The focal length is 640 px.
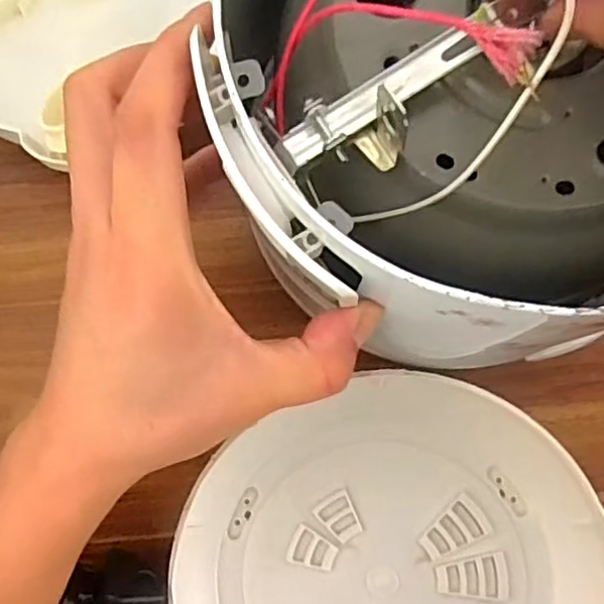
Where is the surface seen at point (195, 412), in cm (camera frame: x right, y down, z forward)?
(-3.8, 3.9, 21.7)

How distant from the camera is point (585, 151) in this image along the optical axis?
0.709ft

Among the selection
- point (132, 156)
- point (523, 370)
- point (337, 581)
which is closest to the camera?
point (132, 156)

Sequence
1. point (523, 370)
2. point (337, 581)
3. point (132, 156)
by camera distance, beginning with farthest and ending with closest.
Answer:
point (523, 370)
point (337, 581)
point (132, 156)

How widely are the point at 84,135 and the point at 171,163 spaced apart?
0.036m

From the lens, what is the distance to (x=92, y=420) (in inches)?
8.53

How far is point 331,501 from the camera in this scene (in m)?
0.316

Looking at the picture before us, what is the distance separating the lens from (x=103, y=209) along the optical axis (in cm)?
20.7

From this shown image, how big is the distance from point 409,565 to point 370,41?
0.233m

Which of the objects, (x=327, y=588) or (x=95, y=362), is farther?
(x=327, y=588)

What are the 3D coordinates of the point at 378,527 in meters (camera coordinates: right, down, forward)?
(0.038, 0.115, 0.313)

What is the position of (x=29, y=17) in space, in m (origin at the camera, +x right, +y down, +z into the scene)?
(-0.142, -0.144, 0.342)

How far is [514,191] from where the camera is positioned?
0.217m

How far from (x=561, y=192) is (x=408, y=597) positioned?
8.03 inches

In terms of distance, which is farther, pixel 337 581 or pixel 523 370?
pixel 523 370

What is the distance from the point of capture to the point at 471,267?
227mm

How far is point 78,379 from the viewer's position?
0.711 ft

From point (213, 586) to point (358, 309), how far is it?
0.575ft

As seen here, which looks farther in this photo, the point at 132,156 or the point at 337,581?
the point at 337,581

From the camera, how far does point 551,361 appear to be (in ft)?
1.129

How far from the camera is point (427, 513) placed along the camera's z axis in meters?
0.313

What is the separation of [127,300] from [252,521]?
168 mm
